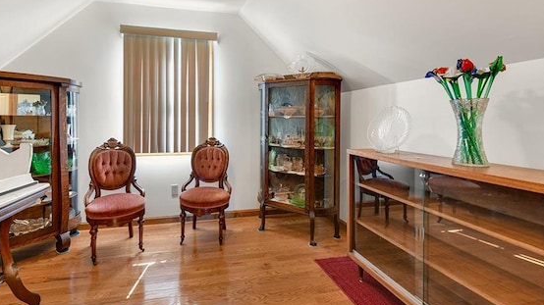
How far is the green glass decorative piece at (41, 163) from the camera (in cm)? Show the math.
Opposite edges: (41, 151), (41, 175)
Actual size ≈ 22.6 cm
Size in the image = 175 - 151 = 24 px
Focal length ≈ 260 px
Distance from the camera = focal length * actual size / size in the image = 260 * 22.6 / 24 = 244.8 cm
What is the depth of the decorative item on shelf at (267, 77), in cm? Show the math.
Opposite edges: (254, 79), (284, 75)
Actual size ≈ 34.2 cm
Size in the image = sqrt((284 - 254)^2 + (79 - 75)^2) = 30 px
Distance from the camera = focal length * actual size / size in the image = 260 * 34.2 / 30 = 296.4 cm
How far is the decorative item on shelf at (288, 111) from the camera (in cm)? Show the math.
Opposite edges: (278, 110), (297, 110)
Actual size ≈ 21.4 cm
Size in the image = 297 - 278 = 19 px
Distance from the camera = focal length * actual size / size in the image = 260 * 21.4 / 19 = 292.8 cm
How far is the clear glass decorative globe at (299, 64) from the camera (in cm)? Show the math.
Opposite edges: (301, 54), (301, 77)
Actual size ≈ 24.8 cm
Size in the image = 77 - 54 = 23 px
Distance from the camera = focal length * actual size / size in the image = 260 * 24.8 / 23 = 280.3 cm
